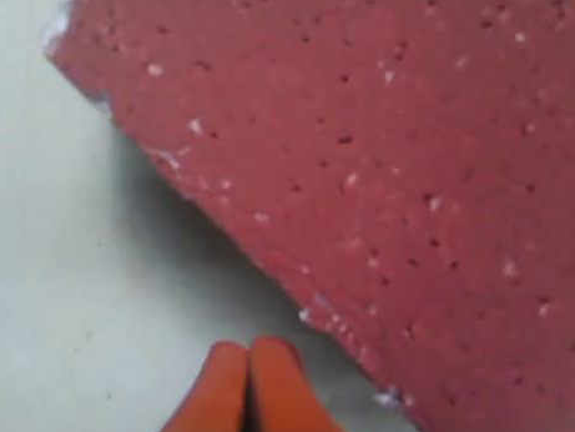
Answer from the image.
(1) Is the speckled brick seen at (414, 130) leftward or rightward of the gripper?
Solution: right
